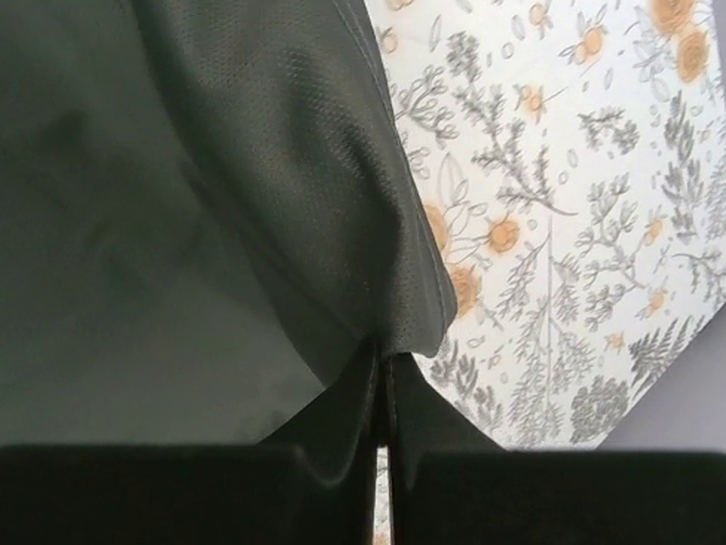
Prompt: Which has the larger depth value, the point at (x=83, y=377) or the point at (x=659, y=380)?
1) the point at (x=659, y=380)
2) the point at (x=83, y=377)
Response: 1

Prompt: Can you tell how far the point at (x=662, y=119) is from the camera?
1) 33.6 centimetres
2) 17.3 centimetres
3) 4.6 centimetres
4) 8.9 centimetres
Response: 1

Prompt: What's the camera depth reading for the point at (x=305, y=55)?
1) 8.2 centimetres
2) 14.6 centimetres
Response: 2

